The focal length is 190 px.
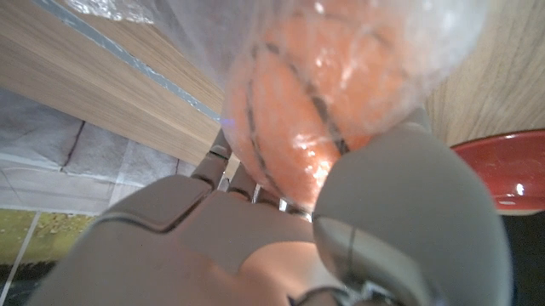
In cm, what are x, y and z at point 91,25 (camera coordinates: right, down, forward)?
(-15.0, -10.2, 15.4)

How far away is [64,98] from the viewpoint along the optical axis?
275 mm

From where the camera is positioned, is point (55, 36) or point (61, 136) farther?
point (61, 136)

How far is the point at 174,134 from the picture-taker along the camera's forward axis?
340mm

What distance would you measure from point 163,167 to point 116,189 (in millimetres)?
98

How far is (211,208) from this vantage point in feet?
0.228

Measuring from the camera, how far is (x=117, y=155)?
1.249 feet

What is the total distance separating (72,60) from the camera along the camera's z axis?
0.649 feet

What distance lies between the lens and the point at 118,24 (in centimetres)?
14.9

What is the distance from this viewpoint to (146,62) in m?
0.184

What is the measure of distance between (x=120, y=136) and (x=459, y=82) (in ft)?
1.716

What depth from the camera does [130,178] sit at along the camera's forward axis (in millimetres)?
391

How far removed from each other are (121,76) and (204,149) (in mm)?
187

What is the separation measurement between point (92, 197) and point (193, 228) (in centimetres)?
42.0

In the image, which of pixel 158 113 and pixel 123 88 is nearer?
pixel 123 88

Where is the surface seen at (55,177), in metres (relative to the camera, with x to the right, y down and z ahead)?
(-0.365, 0.027, 0.313)

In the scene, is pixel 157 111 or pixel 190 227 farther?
pixel 157 111
